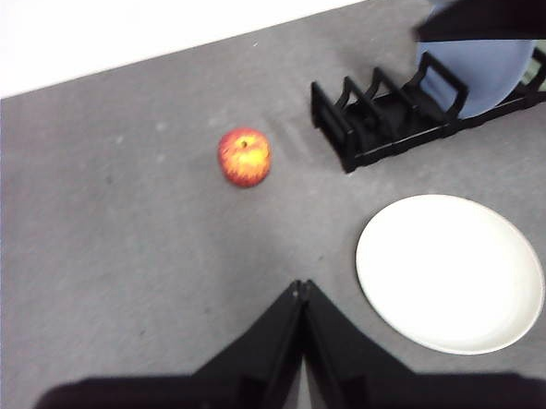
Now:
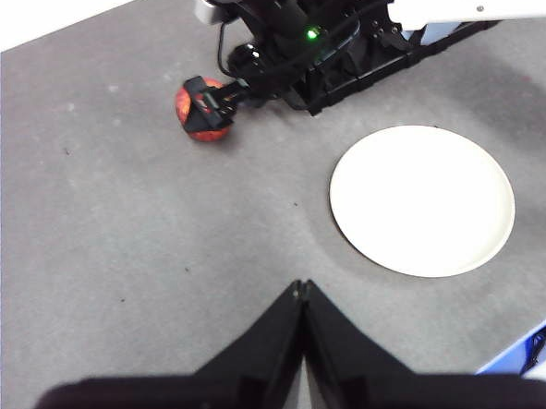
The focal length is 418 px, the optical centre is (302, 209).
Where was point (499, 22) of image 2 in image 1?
[538, 104]
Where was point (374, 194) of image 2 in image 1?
[401, 258]
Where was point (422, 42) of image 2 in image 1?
[460, 116]
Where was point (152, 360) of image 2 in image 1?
hidden
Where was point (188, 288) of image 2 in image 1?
[205, 330]
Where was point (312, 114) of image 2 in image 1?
[346, 172]
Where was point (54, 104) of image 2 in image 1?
[104, 135]
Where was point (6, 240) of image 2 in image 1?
[39, 259]
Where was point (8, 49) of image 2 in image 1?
[70, 78]
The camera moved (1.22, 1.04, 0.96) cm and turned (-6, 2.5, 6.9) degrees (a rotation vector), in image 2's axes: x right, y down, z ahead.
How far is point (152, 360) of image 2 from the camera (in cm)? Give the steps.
In image 1: hidden, so can't triangulate
Estimated depth ≈ 42.1 cm
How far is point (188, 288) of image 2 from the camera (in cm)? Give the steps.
In image 1: (205, 330)
Lens distortion: small
With the camera's turn undone = (205, 330) rotated by (6, -2.5, -6.9) degrees = (201, 296)
Parallax in x = 201 − 188 = 13 px
Pixels from centre = 201 − 302 = -101 px
Depth = (focal length × move right − pixels from centre × move ahead) / parallax = (418 × 1.22 − (-101) × 0.96) / 13 = (509.96 − (-96.96)) / 13 = 606.92 / 13 = 46.7 cm
